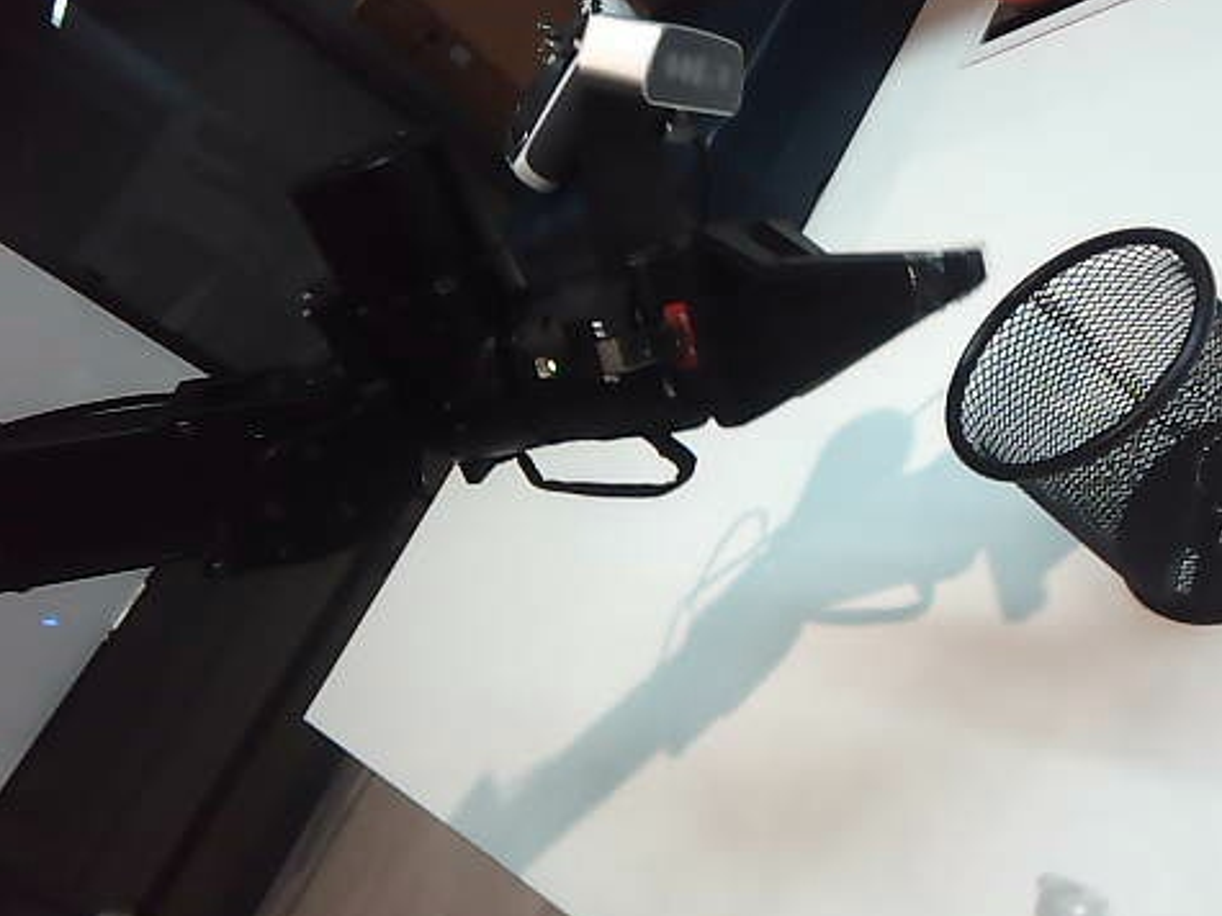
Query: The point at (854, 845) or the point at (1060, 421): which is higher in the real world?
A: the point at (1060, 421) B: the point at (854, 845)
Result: A
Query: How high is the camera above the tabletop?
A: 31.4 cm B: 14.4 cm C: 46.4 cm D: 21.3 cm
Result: A
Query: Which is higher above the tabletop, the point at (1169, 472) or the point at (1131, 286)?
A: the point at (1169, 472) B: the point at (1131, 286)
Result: B
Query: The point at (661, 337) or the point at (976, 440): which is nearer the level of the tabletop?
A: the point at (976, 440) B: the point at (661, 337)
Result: A
